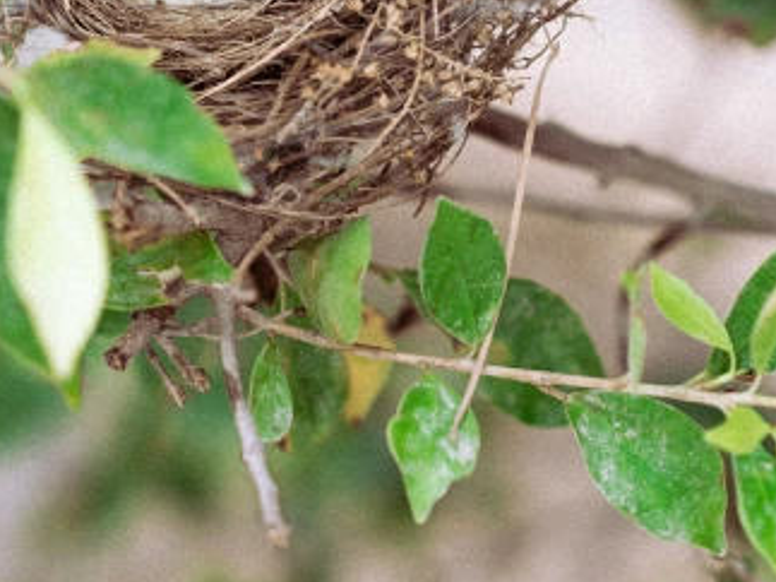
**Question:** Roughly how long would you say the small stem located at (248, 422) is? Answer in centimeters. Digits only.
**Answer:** 4.4

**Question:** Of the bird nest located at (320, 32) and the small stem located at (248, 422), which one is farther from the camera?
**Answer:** bird nest

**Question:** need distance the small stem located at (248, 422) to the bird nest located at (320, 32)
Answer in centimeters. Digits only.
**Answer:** 11.0

